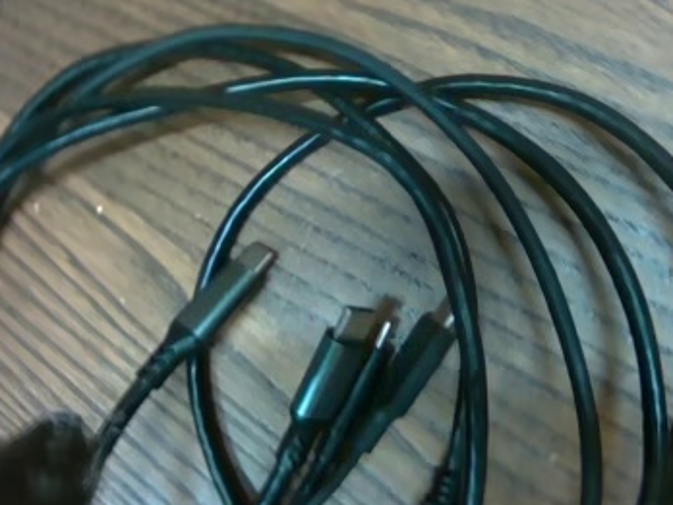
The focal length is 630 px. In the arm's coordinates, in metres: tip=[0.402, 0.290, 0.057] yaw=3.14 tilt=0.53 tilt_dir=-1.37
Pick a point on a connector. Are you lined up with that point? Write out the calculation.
Connector: at (358, 331)
Going straight down, the gripper lands at: (411, 389)
Offset right in the picture ≈ -0.012 m
Offset up in the picture ≈ 0.014 m
Picture right, in the arm's axes = (cos(yaw), sin(yaw)) = (cos(3.14), sin(3.14)) = (-1.000, 0.002)
Picture up, in the arm's axes = (-sin(yaw), cos(yaw)) = (-0.002, -1.000)
Move = offset right * picture right + offset up * picture up = -0.012 * (-1.000, 0.002) + 0.014 * (-0.002, -1.000) = (0.012, -0.014) m
Target = tip + move = (0.402, 0.290) + (0.012, -0.014) = (0.414, 0.276) m
Distance to move = sqrt(0.012^2 + (-0.014)^2) = 0.018 m
Lined up (within 0.02 m)? 0.018 < 0.02, so yes
